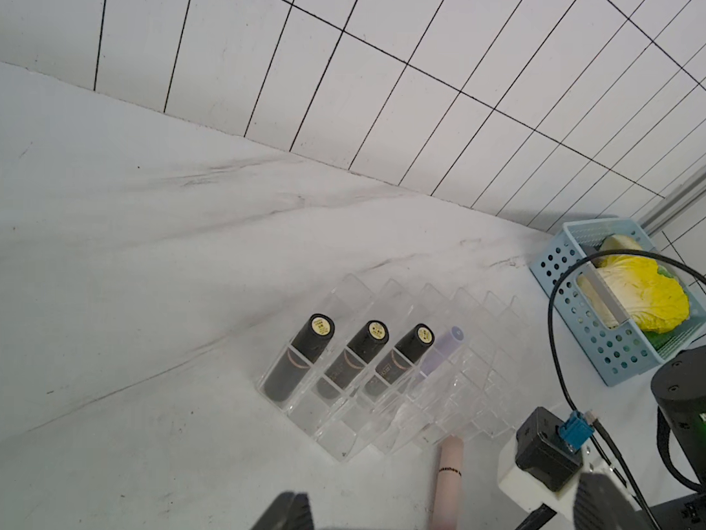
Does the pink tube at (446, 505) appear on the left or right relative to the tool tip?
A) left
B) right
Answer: B) right
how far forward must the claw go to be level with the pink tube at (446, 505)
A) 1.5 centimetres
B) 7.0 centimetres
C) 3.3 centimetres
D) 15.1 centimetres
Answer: D) 15.1 centimetres
